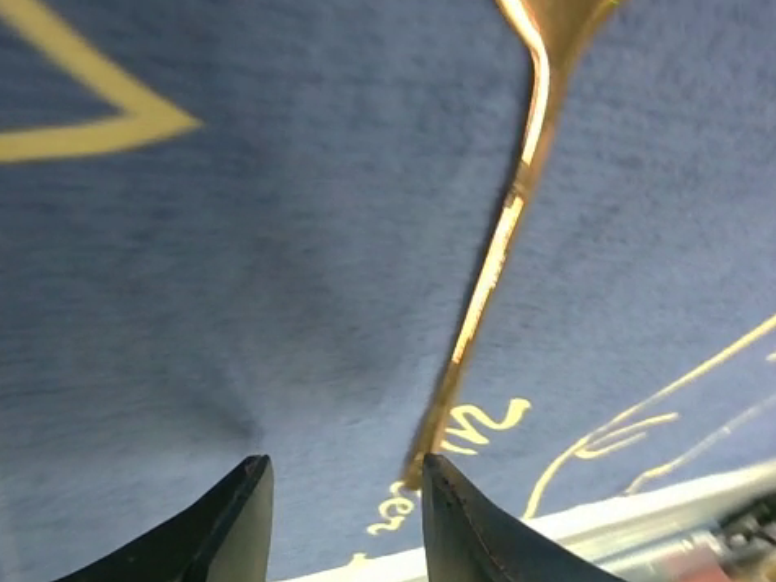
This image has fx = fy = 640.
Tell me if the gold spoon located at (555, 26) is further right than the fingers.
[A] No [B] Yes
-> [B]
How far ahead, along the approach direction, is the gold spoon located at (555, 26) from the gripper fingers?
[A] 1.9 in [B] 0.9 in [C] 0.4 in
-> [C]
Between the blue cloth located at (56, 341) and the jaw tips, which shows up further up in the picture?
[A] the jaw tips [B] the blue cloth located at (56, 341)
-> [B]
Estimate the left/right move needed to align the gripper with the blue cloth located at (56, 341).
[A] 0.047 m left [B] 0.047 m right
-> [A]
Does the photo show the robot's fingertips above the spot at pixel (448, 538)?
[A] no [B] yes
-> [B]
